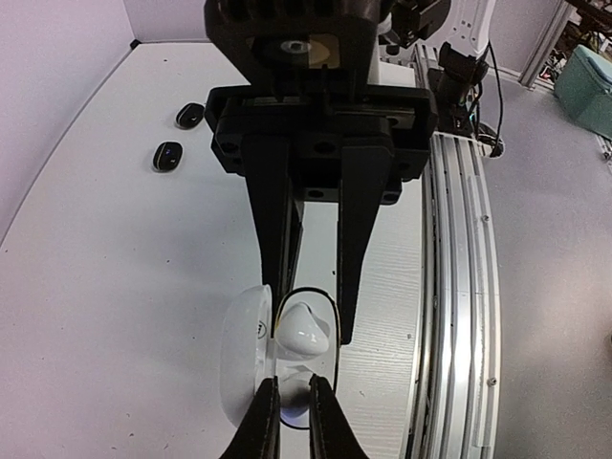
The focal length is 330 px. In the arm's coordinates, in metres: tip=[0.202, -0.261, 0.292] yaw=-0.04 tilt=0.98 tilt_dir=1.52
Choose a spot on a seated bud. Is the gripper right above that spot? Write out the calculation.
Seated bud: pixel (304, 329)
Where the gripper would land: (296, 392)
Gap right in the image ≈ 0.002 m
Gap up in the image ≈ 0.021 m
Image right, in the arm's axes = (cos(yaw), sin(yaw)) = (cos(-0.04), sin(-0.04)) = (0.999, -0.040)
Image up, in the arm's axes = (-sin(yaw), cos(yaw)) = (0.040, 0.999)
Move = gap right × image right + gap up × image up = 0.002 × (0.999, -0.040) + 0.021 × (0.040, 0.999) = (0.003, 0.021) m
Target = tip + move = (0.202, -0.261) + (0.003, 0.021) = (0.205, -0.240) m
Distance to move = √(0.003² + 0.021²) = 0.021 m
Lined up (within 0.02 m)? 0.021 ≥ 0.02, so no
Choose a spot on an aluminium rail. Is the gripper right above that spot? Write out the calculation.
Aluminium rail: pixel (459, 316)
Where the gripper would land: (296, 392)
Gap right in the image ≈ 0.218 m
Gap up in the image ≈ 0.090 m
Image right, in the arm's axes = (cos(yaw), sin(yaw)) = (cos(-0.04), sin(-0.04)) = (0.999, -0.040)
Image up, in the arm's axes = (-sin(yaw), cos(yaw)) = (0.040, 0.999)
Move = gap right × image right + gap up × image up = 0.218 × (0.999, -0.040) + 0.090 × (0.040, 0.999) = (0.221, 0.081) m
Target = tip + move = (0.202, -0.261) + (0.221, 0.081) = (0.423, -0.180) m
Distance to move = √(0.221² + 0.081²) = 0.235 m
Lined up (within 0.02 m)? 0.235 ≥ 0.02, so no
